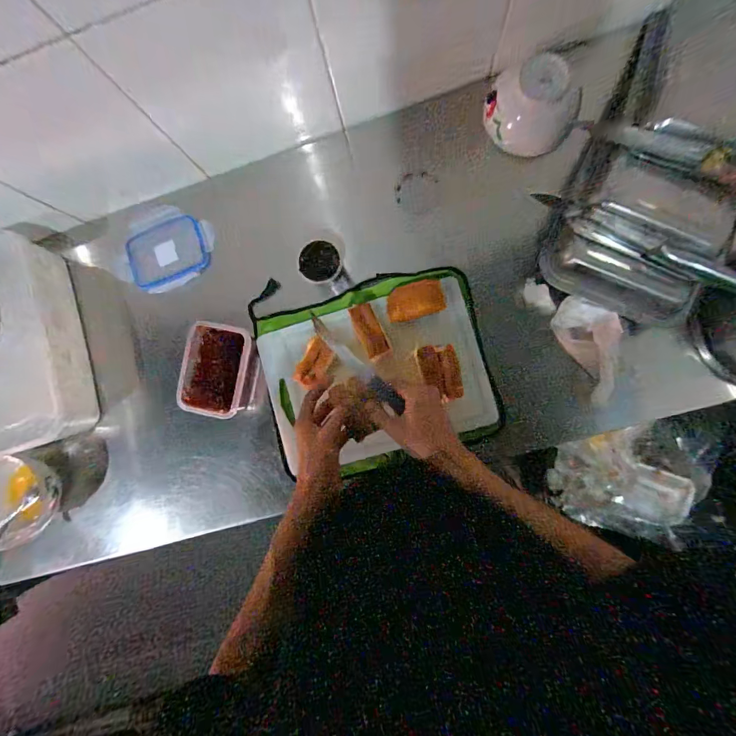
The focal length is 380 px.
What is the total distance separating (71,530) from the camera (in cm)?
70.9

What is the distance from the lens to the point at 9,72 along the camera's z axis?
0.535 metres

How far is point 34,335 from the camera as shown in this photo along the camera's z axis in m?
0.618

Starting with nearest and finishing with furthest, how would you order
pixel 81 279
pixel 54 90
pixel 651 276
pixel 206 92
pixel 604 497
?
pixel 651 276 < pixel 54 90 < pixel 81 279 < pixel 206 92 < pixel 604 497

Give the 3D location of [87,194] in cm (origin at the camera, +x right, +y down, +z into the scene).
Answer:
(-48.7, -30.2, 65.9)

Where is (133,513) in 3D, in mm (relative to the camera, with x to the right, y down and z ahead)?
(-444, 276, 719)

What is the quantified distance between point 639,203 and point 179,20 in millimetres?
832

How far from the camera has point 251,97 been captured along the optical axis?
800mm

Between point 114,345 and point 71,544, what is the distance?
0.388 meters

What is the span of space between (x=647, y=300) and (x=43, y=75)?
917 mm

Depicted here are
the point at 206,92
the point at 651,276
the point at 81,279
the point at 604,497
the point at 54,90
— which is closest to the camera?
the point at 651,276

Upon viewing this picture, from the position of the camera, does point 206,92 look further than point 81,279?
Yes

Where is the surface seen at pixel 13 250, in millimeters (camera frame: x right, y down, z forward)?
(-571, -190, 611)

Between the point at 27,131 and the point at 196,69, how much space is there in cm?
33.1

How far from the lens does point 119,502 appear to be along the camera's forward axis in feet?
2.356

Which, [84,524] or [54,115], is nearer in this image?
[54,115]

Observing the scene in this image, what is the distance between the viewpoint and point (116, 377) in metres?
0.708

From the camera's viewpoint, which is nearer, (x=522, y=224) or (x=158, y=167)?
(x=522, y=224)

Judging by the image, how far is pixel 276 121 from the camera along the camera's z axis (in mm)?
835

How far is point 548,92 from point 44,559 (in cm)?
116.6

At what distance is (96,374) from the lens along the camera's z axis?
2.291 ft

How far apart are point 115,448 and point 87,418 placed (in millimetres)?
79

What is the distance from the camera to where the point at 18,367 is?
2.067 feet
